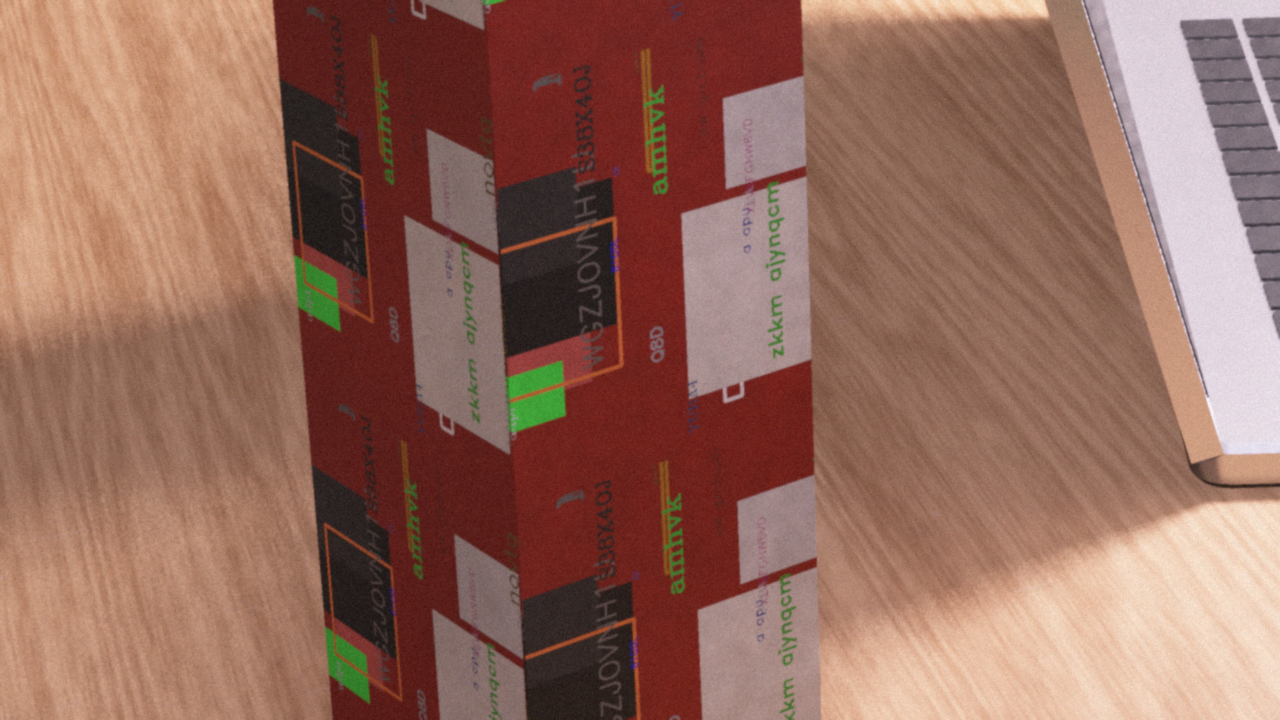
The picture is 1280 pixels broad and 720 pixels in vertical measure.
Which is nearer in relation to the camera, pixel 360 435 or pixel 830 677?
pixel 360 435

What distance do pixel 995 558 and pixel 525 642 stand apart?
223mm

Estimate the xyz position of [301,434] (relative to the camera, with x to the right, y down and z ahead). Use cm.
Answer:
(-8.5, 1.9, 100.5)

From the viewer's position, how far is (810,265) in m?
1.092

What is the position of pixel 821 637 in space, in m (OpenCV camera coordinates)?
(0.041, 0.062, 0.893)

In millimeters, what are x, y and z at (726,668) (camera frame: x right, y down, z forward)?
(16, 58, 758)

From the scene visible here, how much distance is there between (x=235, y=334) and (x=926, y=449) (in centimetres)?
19.9

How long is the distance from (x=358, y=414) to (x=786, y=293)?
8.6 cm

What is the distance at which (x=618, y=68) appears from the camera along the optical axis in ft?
2.292

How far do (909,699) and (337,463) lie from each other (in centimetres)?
15.9

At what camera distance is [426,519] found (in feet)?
2.449

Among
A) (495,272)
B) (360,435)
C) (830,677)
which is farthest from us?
(830,677)

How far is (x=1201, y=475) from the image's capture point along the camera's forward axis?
37.56 inches

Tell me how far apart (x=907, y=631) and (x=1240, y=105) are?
1.033ft

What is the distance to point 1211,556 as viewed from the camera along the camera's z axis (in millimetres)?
921

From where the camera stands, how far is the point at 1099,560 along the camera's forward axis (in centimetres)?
92.2

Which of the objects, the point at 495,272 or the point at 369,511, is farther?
the point at 369,511

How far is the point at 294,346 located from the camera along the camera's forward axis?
105.6 cm

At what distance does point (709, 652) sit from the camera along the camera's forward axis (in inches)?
29.69

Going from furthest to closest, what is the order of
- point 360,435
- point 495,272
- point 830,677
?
point 830,677
point 360,435
point 495,272

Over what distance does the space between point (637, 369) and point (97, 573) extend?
255 millimetres

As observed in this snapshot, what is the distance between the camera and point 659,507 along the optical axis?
736mm

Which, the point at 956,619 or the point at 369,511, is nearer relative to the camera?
the point at 369,511
